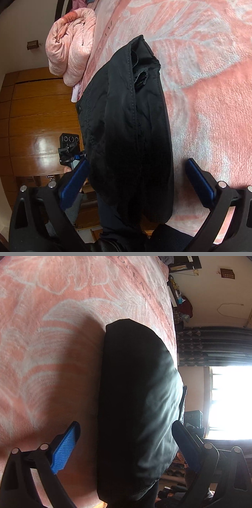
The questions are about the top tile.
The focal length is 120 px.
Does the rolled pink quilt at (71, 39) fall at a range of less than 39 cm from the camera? No.
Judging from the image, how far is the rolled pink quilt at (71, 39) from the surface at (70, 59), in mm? 158 mm.
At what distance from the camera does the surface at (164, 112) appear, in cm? 12.0 cm.
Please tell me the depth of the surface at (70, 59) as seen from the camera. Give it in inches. 27.7 in.
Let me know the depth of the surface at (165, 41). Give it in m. 0.124 m.
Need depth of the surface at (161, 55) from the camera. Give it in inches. 5.4 in.
